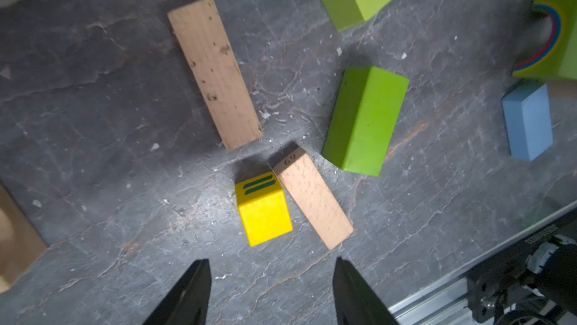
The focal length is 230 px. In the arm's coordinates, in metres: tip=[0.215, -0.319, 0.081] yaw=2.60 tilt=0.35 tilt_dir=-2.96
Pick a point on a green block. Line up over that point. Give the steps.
Green block: at (372, 89)
Where the gripper would land: (250, 219)
Offset right in the picture ≈ 0.073 m
Offset up in the picture ≈ 0.069 m
Picture right, in the arm's axes = (cos(yaw), sin(yaw)) = (cos(2.60), sin(2.60)) = (-0.857, 0.516)
Picture up, in the arm's axes = (-sin(yaw), cos(yaw)) = (-0.516, -0.857)
Move = offset right × picture right + offset up × picture up = 0.073 × (-0.857, 0.516) + 0.069 × (-0.516, -0.857) = (-0.098, -0.021) m
Target = tip + move = (0.215, -0.319) + (-0.098, -0.021) = (0.117, -0.340) m
Distance to move = √((-0.098)² + (-0.021)²) = 0.100 m
Lined up before the move (within 0.02 m)? 0.100 ≥ 0.02, so no
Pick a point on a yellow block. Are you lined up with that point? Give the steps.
Yellow block: at (261, 194)
Where the gripper would land: (250, 219)
Offset right in the picture ≈ 0.007 m
Offset up in the picture ≈ 0.014 m
Picture right, in the arm's axes = (cos(yaw), sin(yaw)) = (cos(2.60), sin(2.60)) = (-0.857, 0.516)
Picture up, in the arm's axes = (-sin(yaw), cos(yaw)) = (-0.516, -0.857)
Move = offset right × picture right + offset up × picture up = 0.007 × (-0.857, 0.516) + 0.014 × (-0.516, -0.857) = (-0.013, -0.008) m
Target = tip + move = (0.215, -0.319) + (-0.013, -0.008) = (0.202, -0.327) m
Distance to move = √((-0.013)² + (-0.008)²) = 0.015 m
Lined up (within 0.02 m)? 0.015 < 0.02, so yes
